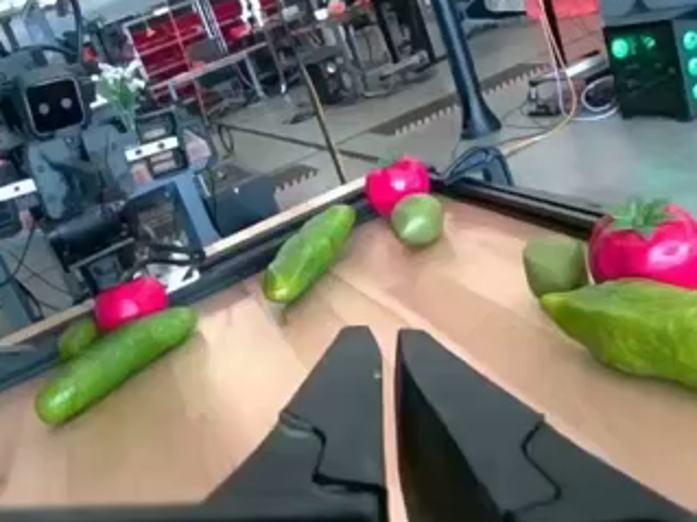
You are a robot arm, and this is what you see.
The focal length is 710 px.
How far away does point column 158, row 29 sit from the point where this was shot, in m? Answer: roughly 4.947 meters
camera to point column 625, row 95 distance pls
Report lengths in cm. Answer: roughly 361.4 centimeters
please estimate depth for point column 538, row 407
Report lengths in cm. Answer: roughly 39.5 centimeters
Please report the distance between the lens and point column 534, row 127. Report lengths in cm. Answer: roughly 408.1 centimeters
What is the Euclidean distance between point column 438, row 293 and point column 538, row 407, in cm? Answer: roughly 18.5 centimeters
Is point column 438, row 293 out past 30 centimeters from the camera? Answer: yes
